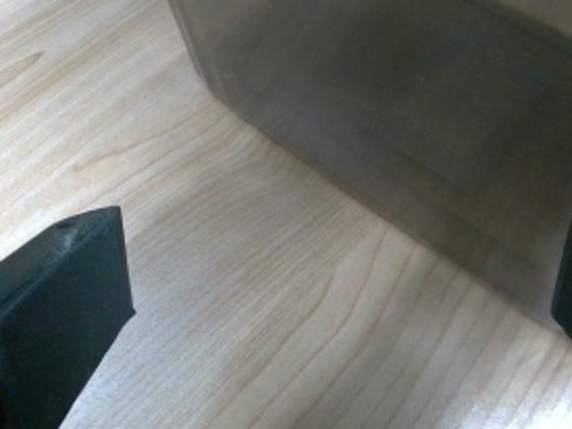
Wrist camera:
<question>The point at column 53, row 65 is further than the point at column 179, row 186 by how much? [centimeters]</question>
<answer>2.5</answer>
<question>Work out how far the point at column 148, row 371 is from the camera's viewpoint. [centimeters]</question>
<answer>13.7</answer>
<question>The point at column 217, row 257 is how far from the camera? [centimeters]</question>
<answer>15.3</answer>
<question>between the point at column 194, row 223 and the point at column 98, row 402 which is further from camera</question>
<answer>point at column 194, row 223</answer>
<question>If I'm looking through this camera, how far away is the point at column 496, row 275? [centimeters]</question>
<answer>14.4</answer>
